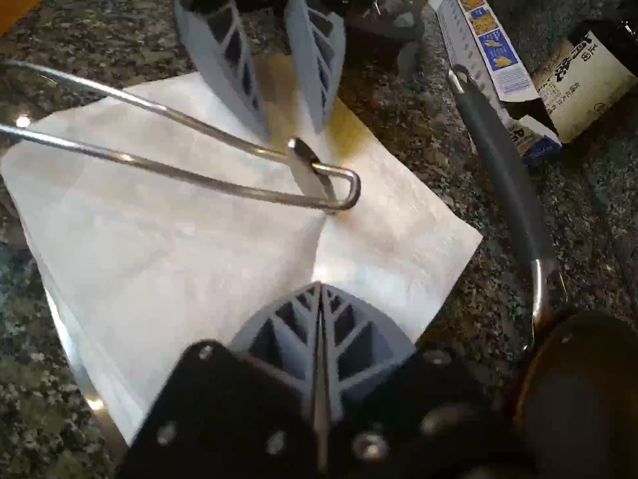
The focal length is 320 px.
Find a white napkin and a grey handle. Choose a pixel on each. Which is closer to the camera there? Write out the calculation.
White napkin: at (152, 263), depth ~ 10.9 cm
Grey handle: at (502, 161), depth ~ 19.5 cm
Comparison: 10.9 < 19.5
Answer: white napkin
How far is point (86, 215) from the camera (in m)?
0.110
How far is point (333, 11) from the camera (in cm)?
15.9
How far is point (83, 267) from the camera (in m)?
0.098
